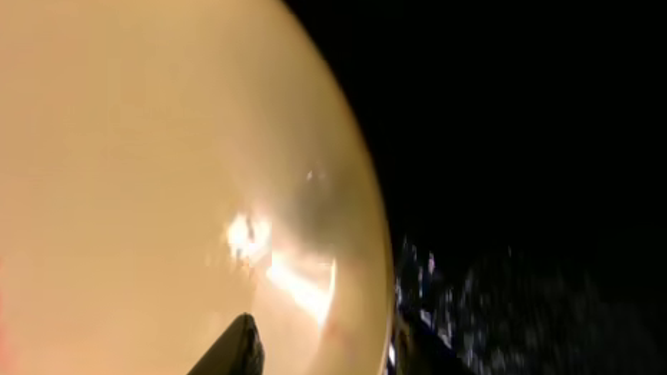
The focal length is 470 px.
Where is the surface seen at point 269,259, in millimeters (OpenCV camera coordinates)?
(-16, 18, 118)

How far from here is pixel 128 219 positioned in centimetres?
12.3

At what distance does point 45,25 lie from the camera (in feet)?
0.37

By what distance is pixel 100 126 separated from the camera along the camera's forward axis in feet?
0.39

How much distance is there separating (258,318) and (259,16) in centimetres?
7.6

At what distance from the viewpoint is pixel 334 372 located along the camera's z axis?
0.12 m

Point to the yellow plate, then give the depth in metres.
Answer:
(75, 168), 0.123 metres

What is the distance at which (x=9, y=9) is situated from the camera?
0.374 feet

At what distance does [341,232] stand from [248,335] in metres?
0.04

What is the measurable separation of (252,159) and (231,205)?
1.3 cm

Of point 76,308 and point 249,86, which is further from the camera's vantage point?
point 76,308

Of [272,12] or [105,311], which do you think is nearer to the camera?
[272,12]

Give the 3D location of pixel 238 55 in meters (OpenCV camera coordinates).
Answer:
(-0.022, -0.031, 0.107)

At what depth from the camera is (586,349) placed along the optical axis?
11.5 centimetres

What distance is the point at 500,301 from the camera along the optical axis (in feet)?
0.38

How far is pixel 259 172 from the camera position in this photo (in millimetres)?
113

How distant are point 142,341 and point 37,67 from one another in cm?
8.0
